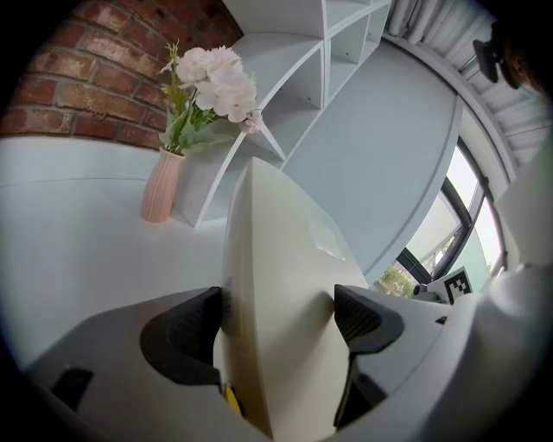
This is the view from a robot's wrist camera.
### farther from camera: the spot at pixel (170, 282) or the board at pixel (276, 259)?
the spot at pixel (170, 282)

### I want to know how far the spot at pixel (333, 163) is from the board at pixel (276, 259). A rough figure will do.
approx. 78cm

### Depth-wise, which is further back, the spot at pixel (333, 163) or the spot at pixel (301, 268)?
the spot at pixel (333, 163)

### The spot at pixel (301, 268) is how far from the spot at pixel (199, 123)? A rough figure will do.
approx. 21cm

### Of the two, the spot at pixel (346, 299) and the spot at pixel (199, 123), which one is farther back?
the spot at pixel (199, 123)

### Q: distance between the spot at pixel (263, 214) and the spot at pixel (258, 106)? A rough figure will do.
approx. 21cm

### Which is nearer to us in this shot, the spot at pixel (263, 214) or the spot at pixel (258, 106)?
the spot at pixel (263, 214)

